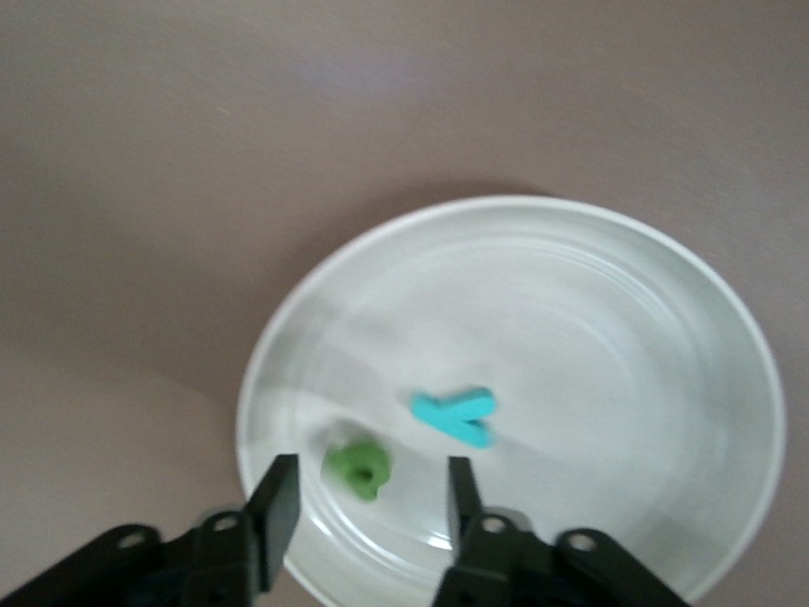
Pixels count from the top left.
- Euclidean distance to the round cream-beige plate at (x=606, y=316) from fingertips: 10.3 centimeters
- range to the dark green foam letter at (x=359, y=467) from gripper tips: 4.1 centimeters
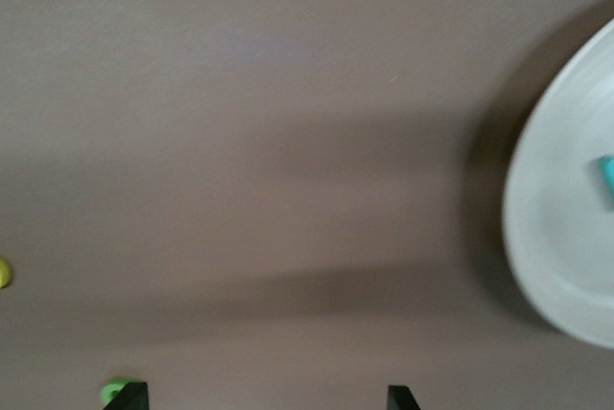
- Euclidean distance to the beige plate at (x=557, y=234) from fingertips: 18.5 centimeters
